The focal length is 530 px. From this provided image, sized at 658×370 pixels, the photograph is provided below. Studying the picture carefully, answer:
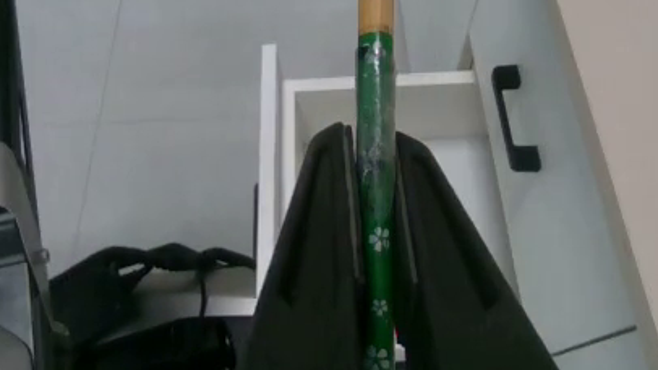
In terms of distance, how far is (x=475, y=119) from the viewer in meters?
0.695

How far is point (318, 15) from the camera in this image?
4.306ft

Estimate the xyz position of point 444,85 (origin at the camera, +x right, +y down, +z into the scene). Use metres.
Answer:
(0.141, -0.122, 0.640)

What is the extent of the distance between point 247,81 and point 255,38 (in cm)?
12.8

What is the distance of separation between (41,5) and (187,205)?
2.467 ft

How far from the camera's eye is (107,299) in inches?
32.72

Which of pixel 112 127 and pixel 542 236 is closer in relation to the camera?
pixel 542 236

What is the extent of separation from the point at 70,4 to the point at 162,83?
39.7cm

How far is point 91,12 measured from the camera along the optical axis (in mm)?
1383

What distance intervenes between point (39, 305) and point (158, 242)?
2.640 ft

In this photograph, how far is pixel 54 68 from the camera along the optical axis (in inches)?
52.40

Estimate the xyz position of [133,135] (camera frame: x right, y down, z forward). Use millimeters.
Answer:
(-461, -118, 1242)

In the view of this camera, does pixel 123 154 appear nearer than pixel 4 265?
No

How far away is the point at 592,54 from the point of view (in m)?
0.319

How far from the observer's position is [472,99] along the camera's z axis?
66.2 cm

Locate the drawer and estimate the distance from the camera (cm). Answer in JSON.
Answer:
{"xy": [451, 114], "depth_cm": 69.0}

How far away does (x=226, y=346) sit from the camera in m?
0.843

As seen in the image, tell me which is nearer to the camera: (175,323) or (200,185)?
(175,323)
